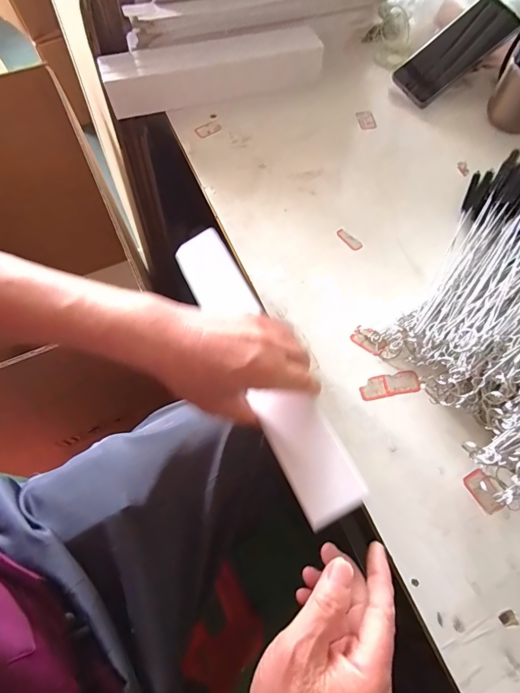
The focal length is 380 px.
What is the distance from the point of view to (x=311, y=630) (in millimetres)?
237

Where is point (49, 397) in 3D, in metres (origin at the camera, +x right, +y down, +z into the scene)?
(-0.336, 0.082, 0.609)

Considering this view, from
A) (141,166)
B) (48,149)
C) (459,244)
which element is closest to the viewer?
(459,244)

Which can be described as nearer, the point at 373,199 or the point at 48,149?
the point at 373,199

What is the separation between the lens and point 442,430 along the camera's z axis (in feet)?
1.169

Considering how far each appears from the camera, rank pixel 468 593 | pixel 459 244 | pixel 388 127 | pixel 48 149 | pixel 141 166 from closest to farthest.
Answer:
pixel 468 593, pixel 459 244, pixel 388 127, pixel 141 166, pixel 48 149

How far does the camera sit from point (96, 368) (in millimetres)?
620

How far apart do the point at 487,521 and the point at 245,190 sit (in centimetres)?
44.8

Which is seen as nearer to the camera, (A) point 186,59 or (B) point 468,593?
(B) point 468,593

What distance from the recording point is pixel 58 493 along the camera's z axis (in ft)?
1.231

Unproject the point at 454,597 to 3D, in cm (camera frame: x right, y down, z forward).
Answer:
(16.0, 20.6, 29.9)

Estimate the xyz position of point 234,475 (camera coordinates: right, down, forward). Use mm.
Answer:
(-27, 137, 398)

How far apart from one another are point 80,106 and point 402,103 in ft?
4.339

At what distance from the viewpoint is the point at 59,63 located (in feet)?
4.320

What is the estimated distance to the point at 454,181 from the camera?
485 millimetres

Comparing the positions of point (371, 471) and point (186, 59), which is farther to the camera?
point (186, 59)

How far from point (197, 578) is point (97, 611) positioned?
0.096 meters

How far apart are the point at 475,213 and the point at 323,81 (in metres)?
0.325

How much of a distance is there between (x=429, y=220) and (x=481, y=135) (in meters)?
0.201

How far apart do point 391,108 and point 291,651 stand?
0.646 m

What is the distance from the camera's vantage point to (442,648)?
0.284 meters

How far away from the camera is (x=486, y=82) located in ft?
1.753

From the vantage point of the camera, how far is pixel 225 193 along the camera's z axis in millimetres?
489
